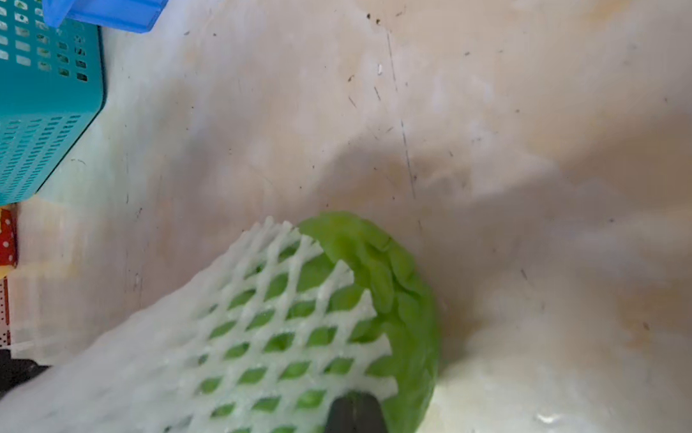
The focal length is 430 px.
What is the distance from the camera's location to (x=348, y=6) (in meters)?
0.17

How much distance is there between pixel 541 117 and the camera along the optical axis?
122 millimetres

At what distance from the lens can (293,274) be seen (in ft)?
0.40

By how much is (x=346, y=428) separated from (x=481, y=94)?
0.10m

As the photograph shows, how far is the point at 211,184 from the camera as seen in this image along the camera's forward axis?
0.25m

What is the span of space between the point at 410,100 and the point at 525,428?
4.06 inches

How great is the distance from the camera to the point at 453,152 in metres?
0.14

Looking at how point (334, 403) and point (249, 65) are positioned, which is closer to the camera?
point (334, 403)

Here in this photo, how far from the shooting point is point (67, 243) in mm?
441

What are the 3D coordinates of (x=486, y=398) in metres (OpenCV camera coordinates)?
(0.044, 0.052, 0.139)

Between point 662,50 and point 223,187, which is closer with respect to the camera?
point 662,50

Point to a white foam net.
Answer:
[257, 337]

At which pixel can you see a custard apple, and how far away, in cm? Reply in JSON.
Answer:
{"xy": [397, 311], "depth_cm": 12.5}

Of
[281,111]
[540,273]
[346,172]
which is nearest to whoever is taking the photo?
[540,273]

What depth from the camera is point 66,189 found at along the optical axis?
0.44 metres

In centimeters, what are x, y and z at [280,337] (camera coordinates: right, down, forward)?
(-1.7, 2.9, 11.5)

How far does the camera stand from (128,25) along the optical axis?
282mm

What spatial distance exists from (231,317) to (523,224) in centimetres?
8.7
